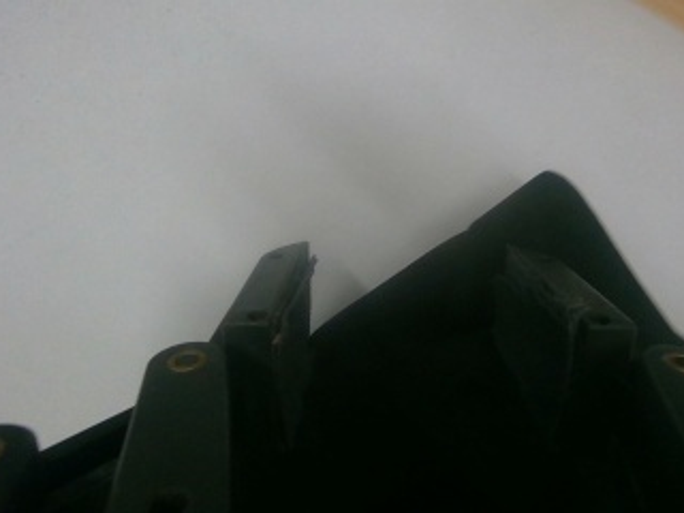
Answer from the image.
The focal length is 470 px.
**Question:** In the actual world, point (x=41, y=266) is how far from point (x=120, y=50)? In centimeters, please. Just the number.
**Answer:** 7.6

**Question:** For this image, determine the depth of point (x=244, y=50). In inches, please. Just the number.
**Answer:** 6.0

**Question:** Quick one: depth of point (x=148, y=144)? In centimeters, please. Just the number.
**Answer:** 13.6

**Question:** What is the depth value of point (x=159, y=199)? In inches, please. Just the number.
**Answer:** 5.0

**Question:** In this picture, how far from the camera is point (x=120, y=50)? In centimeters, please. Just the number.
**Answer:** 15.1

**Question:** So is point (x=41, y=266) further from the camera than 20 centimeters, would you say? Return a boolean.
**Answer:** False

